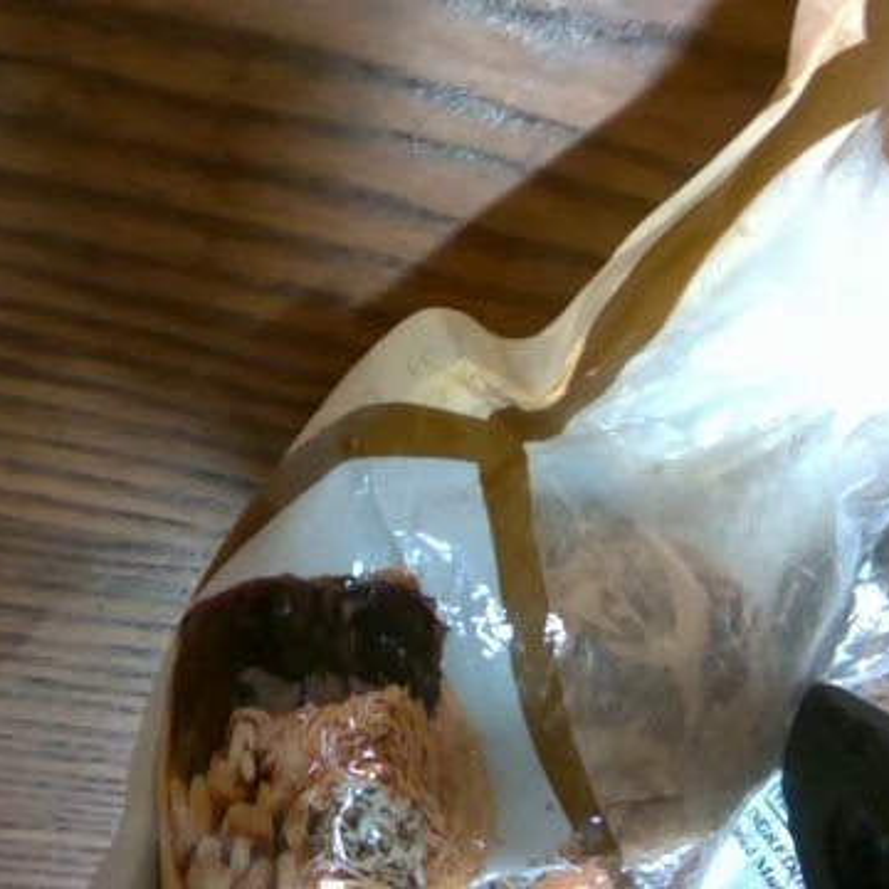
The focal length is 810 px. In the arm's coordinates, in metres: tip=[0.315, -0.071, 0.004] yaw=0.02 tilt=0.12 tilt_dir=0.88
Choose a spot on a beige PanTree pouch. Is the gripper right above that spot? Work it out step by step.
Beige PanTree pouch: at (751, 490)
Where the gripper would land: (335, 663)
Gap right in the image ≈ 0.047 m
Gap up in the image ≈ 0.028 m
Image right, in the arm's axes = (cos(yaw), sin(yaw)) = (cos(0.02), sin(0.02)) = (1.000, 0.020)
Image up, in the arm's axes = (-sin(yaw), cos(yaw)) = (-0.020, 1.000)
Move = gap right × image right + gap up × image up = 0.047 × (1.000, 0.020) + 0.028 × (-0.020, 1.000) = (0.046, 0.029) m
Goal = tip + move = (0.315, -0.071) + (0.046, 0.029) = (0.361, -0.042) m
Length of the move = √(0.046² + 0.029²) = 0.054 m
Lined up (within 0.02 m)? 0.054 ≥ 0.02, so no
